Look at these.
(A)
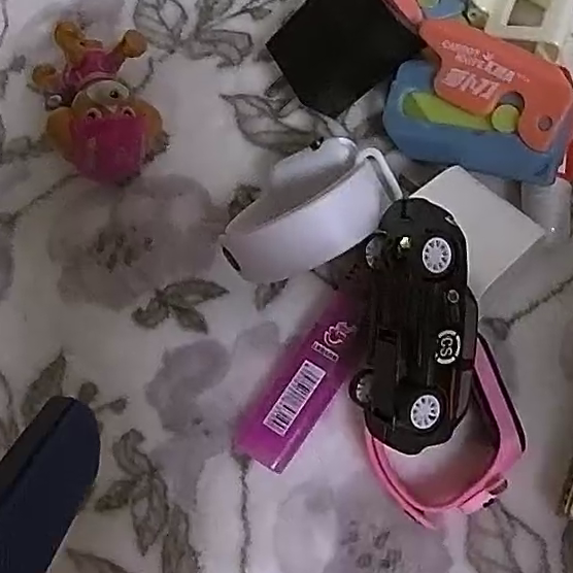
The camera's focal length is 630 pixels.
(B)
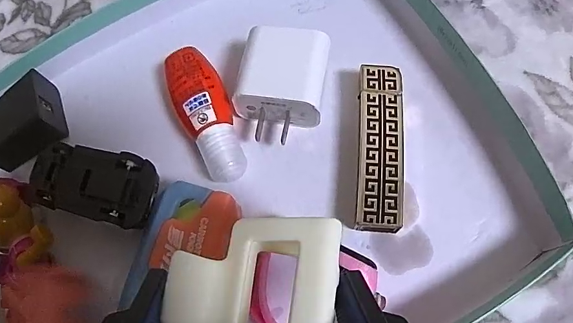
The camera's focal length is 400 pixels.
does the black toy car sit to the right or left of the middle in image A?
right

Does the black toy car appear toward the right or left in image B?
left

